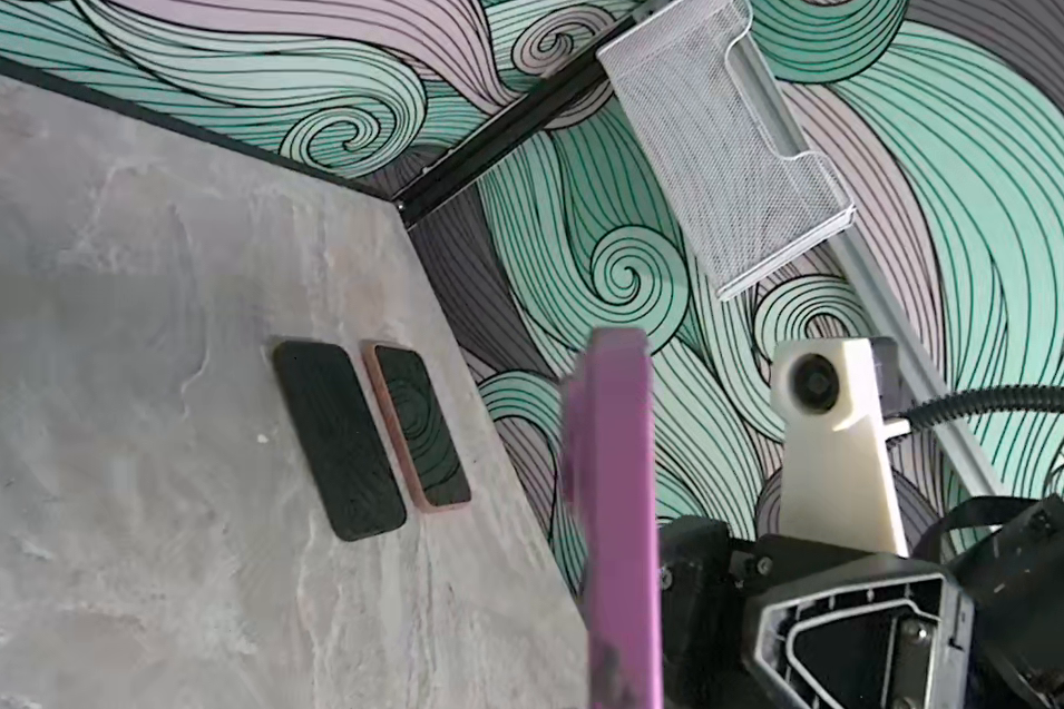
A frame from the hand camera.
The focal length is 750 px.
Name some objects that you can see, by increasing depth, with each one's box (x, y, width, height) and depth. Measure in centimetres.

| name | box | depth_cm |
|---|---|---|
| black smartphone | [272, 341, 135, 200] | 58.1 |
| black smartphone | [365, 343, 105, 168] | 65.4 |

